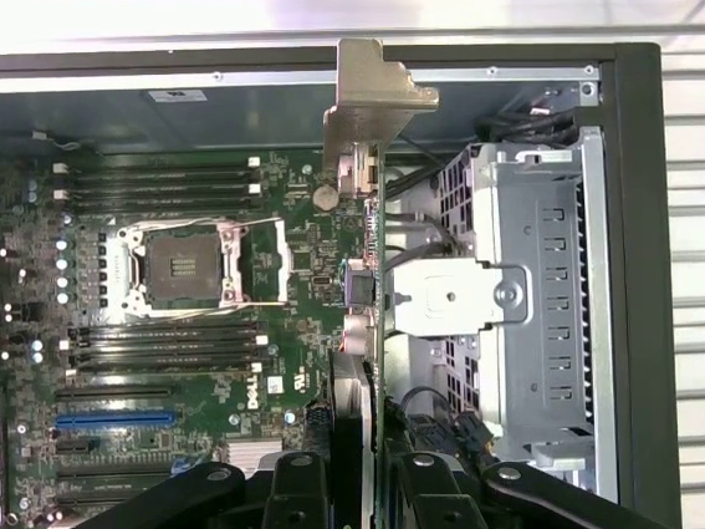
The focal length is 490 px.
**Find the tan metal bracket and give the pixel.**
<371, 93>

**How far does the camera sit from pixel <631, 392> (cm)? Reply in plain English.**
From the look of it, pixel <631, 392> is 24.6 centimetres from the camera.

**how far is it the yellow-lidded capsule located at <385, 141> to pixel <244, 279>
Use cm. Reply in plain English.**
There isn't a yellow-lidded capsule in this view.

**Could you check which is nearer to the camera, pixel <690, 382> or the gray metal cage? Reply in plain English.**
In the depth comparison of pixel <690, 382> and the gray metal cage, the closer one is the gray metal cage.

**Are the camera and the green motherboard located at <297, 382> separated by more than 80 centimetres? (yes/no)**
No.

